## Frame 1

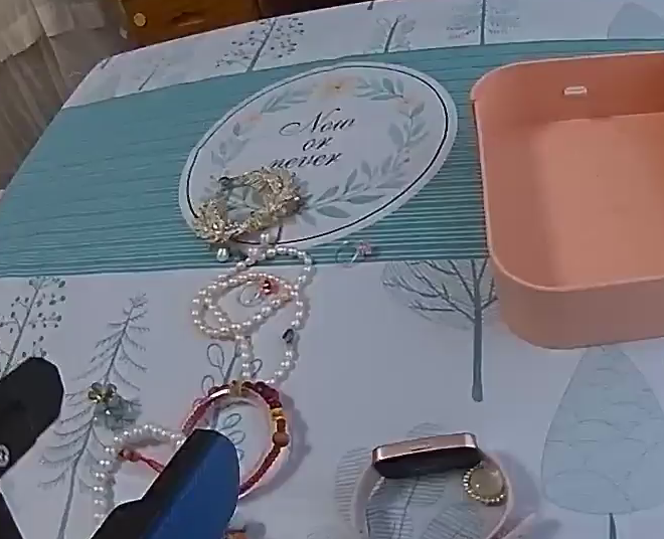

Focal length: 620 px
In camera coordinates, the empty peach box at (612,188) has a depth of 328 mm.
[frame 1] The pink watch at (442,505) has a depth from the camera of 245 mm.
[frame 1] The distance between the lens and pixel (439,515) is 242 mm.
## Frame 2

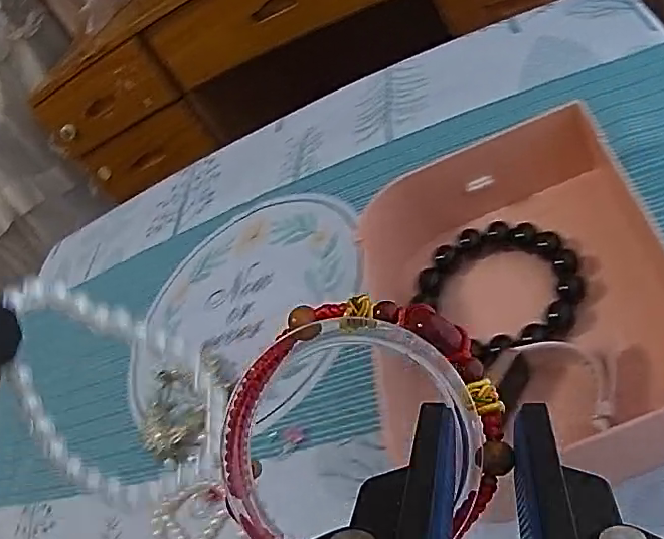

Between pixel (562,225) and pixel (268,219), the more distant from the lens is pixel (268,219).
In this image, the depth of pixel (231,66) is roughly 1072 mm.
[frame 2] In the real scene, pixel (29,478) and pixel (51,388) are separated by 86 mm, point to point.
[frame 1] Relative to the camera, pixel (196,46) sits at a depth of 622 mm.
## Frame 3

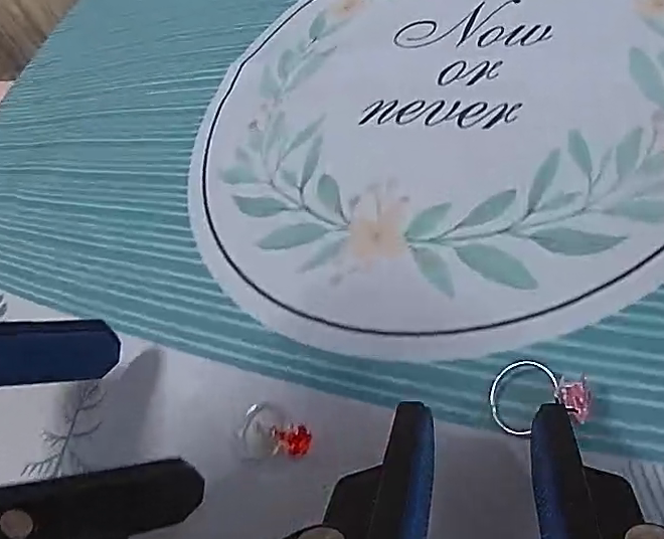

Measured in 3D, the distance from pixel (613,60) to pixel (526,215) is 65 mm.
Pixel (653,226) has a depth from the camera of 138 mm.
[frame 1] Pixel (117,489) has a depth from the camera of 299 mm.
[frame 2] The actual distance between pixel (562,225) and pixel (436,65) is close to 237 mm.
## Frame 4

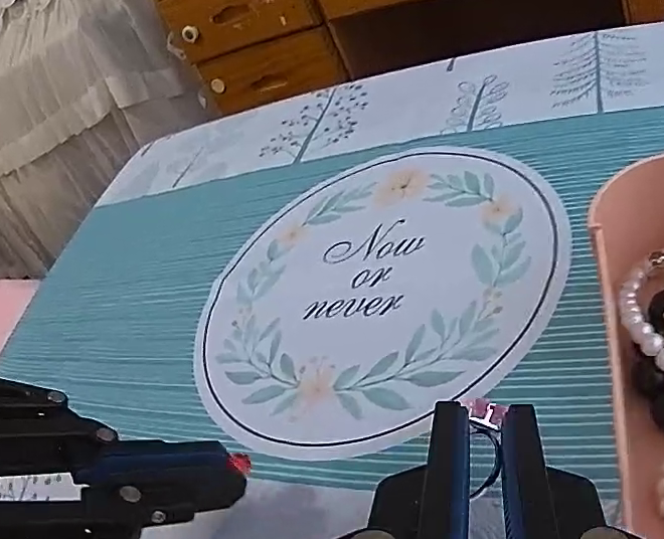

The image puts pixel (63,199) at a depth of 1578 mm.
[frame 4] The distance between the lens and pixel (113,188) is 580 mm.
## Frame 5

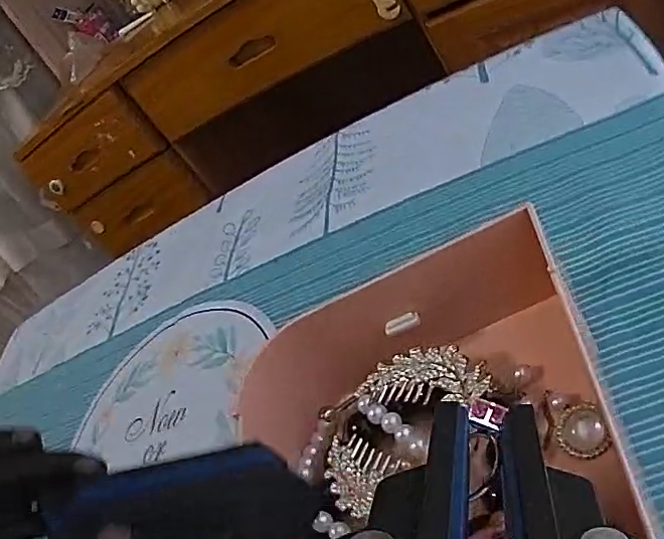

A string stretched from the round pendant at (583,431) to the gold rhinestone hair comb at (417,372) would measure 66 mm.
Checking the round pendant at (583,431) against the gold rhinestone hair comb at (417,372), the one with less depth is the round pendant.
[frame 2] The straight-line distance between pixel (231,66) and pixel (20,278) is 819 mm.
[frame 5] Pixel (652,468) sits 172 mm from the camera.
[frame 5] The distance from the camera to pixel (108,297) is 523 mm.
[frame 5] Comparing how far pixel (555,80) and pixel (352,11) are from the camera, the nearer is pixel (555,80).
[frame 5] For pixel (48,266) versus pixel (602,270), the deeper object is pixel (48,266).
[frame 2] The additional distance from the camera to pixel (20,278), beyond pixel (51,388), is 949 mm.
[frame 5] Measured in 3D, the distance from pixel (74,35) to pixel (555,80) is 1175 mm.
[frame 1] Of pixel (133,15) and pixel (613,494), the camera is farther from pixel (133,15).
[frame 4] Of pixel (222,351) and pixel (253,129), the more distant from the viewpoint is pixel (253,129).
